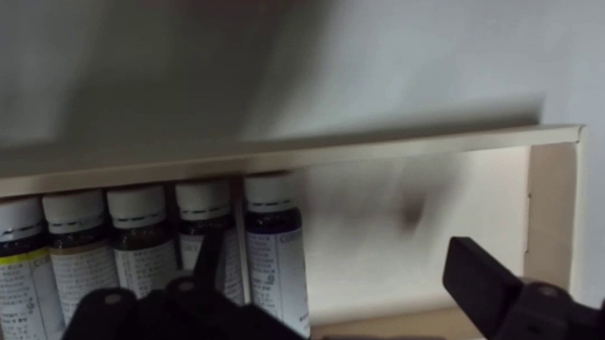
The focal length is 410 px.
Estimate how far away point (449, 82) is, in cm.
18.1
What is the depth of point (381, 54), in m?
0.176
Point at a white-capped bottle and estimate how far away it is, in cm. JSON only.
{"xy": [79, 246], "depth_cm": 15.6}
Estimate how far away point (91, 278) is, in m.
0.159
